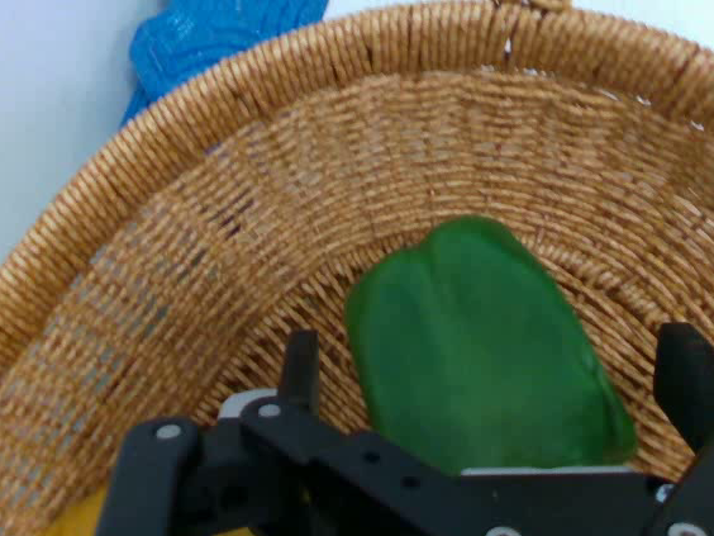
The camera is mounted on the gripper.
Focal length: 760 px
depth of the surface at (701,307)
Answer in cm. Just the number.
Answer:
22.2
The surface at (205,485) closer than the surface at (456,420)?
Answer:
yes
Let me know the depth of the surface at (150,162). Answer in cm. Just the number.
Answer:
21.0
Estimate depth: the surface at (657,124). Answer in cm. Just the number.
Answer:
21.3
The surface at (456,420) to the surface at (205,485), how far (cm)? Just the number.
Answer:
7.4
